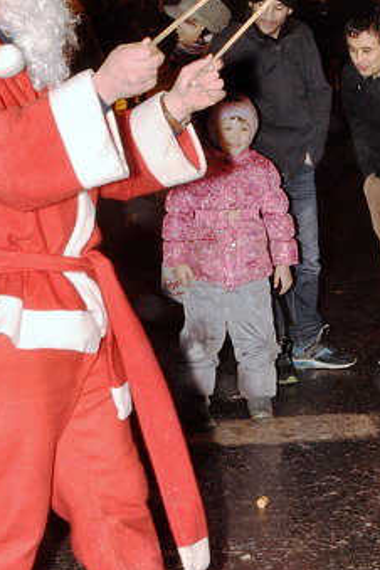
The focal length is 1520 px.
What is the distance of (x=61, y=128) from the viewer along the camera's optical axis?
3.36m

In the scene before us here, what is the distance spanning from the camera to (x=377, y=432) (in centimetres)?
677

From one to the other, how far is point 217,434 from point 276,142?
199cm

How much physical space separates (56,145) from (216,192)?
12.3 feet

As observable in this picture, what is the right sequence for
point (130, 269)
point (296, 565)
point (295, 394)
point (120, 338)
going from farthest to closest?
point (130, 269), point (295, 394), point (296, 565), point (120, 338)

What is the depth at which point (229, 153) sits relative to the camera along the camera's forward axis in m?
7.17

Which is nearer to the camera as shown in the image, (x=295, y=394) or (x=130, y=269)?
(x=295, y=394)

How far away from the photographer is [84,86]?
11.1 feet

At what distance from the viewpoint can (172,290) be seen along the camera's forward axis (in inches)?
279

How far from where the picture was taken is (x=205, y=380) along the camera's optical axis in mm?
7123

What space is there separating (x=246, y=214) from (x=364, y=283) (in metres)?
3.40

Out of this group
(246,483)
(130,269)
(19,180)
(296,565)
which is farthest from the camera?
(130,269)

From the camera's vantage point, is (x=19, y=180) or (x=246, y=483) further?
(x=246, y=483)

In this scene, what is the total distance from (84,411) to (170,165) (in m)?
0.70

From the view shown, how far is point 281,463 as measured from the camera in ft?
21.2

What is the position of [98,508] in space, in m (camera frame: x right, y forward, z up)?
(-0.24, 3.99, -0.59)

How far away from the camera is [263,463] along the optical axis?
6482mm

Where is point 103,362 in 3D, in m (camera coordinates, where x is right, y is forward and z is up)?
(-0.23, 3.99, -0.20)

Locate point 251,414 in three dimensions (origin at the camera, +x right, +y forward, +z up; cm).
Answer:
(29, 724, -62)

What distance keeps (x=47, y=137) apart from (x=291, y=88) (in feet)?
16.4

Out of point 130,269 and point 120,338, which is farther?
point 130,269

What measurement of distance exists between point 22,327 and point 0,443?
11.7 inches

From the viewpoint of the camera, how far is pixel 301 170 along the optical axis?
839cm
